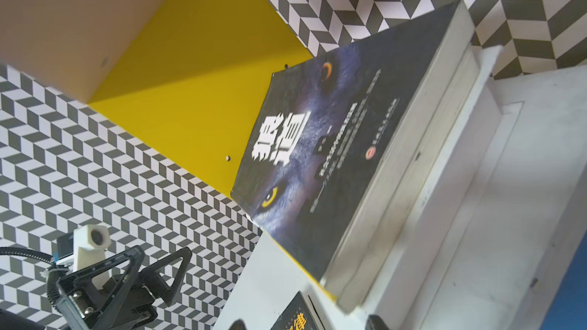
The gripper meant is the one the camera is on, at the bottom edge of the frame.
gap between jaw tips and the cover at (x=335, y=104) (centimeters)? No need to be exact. Estimated at 14 cm.
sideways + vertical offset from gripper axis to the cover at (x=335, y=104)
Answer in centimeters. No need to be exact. Move the gripper 4 cm to the right and 6 cm up.
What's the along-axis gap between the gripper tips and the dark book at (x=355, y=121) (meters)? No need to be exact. 0.10 m along the approach axis.
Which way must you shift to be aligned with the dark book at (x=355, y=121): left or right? The dark book at (x=355, y=121)? right.
